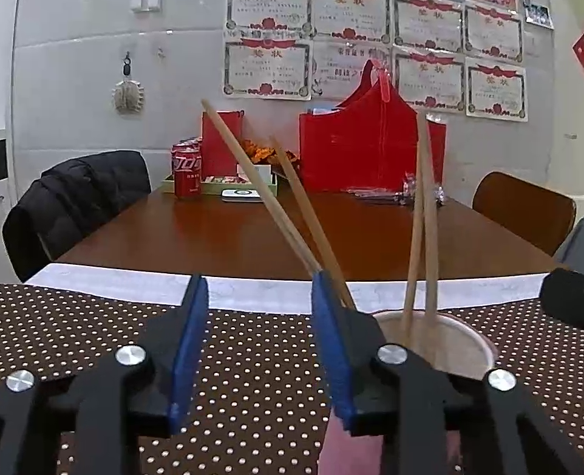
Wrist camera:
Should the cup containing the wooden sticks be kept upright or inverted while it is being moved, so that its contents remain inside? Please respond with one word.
Upright
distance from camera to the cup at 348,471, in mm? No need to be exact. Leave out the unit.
173
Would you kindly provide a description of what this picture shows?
The picture shows dark gripper fingers in front of a pink and white cup holding wooden sticks on a polka-dot surface, with a brown table bearing a red can and red bags behind it, and certificates on the wall.
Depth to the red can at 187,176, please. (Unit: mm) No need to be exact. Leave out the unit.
829
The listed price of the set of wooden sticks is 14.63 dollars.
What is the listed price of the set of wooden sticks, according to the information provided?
14.63 dollars
